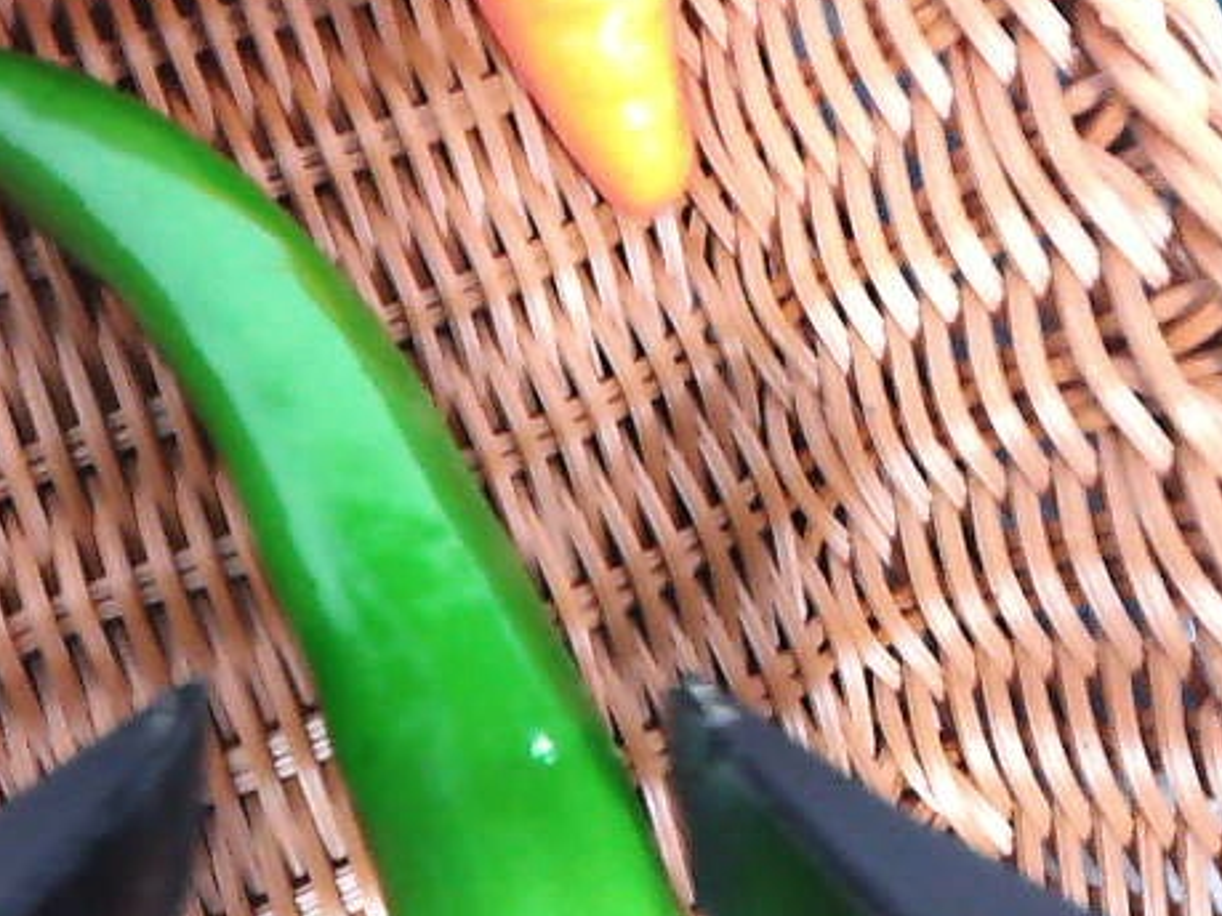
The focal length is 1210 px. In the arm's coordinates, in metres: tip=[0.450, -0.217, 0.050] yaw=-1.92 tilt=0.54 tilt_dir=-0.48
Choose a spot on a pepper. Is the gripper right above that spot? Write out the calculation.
Pepper: at (344, 528)
Where the gripper would land: (439, 717)
Gap right in the picture ≈ -0.010 m
Gap up in the picture ≈ 0.020 m
Picture right, in the arm's axes = (cos(yaw), sin(yaw)) = (cos(-1.92), sin(-1.92)) = (-0.342, -0.940)
Picture up, in the arm's axes = (-sin(yaw), cos(yaw)) = (0.940, -0.342)
Move = gap right · picture right + gap up · picture up = -0.010 · (-0.342, -0.940) + 0.020 · (0.940, -0.342) = (0.022, 0.003) m
Target = tip + move = (0.450, -0.217) + (0.022, 0.003) = (0.472, -0.214) m
Length of the move = √(0.022² + 0.003²) = 0.022 m
Lined up (within 0.02 m)? 0.022 ≥ 0.02, so no
